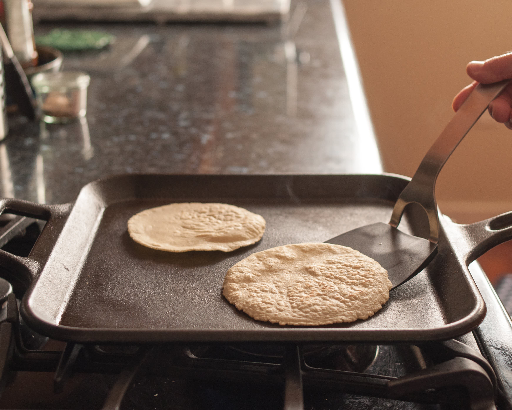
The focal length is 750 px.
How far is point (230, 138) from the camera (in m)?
0.79
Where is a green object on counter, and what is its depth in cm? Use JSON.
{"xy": [75, 40], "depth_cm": 107.9}
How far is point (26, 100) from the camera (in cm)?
80.0
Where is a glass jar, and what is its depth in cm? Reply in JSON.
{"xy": [61, 95], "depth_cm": 80.6}
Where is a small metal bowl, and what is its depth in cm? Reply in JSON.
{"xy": [46, 61], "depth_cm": 88.5}
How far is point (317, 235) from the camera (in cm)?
62.3
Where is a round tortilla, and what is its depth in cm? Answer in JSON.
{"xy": [308, 284], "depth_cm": 55.4}
